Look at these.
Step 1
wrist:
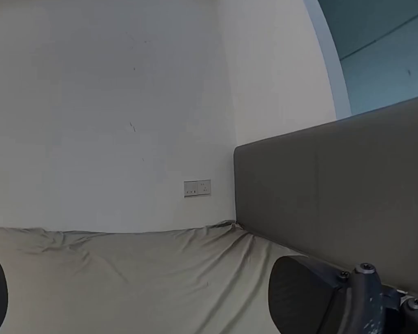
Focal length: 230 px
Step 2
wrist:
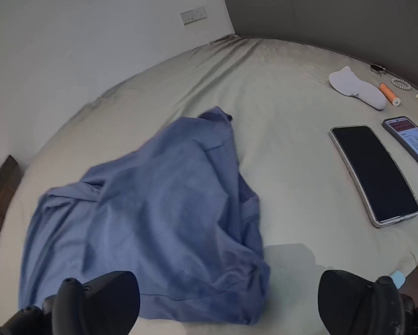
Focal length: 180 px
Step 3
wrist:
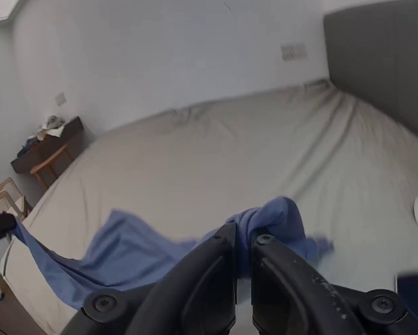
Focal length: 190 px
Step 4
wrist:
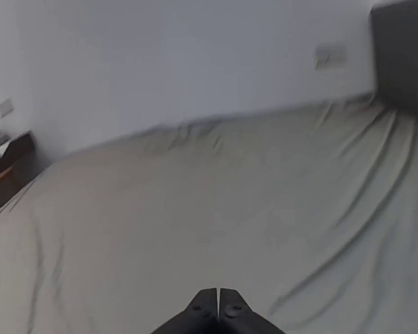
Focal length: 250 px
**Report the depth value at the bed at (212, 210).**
61.0 centimeters.

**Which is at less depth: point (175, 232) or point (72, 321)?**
Point (72, 321).

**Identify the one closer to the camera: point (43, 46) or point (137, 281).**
Point (137, 281).

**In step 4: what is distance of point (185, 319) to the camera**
7.8 centimeters.

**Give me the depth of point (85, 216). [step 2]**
27.1 centimeters.

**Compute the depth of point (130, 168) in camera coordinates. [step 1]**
135.3 centimeters.

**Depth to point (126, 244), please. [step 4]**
55.5 centimeters.

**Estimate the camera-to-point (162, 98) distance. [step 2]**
52.3 centimeters.

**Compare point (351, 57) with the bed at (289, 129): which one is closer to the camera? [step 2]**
The bed at (289, 129).

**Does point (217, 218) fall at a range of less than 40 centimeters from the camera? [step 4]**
No.

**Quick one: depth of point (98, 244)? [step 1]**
105.7 centimeters.

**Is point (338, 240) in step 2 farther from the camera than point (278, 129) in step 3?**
No.

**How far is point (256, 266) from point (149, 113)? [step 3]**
163.1 centimeters.

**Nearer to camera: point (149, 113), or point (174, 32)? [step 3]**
Point (174, 32).

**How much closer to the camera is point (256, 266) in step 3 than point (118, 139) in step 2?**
36.0 centimeters.

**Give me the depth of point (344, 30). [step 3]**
64.9 centimeters.

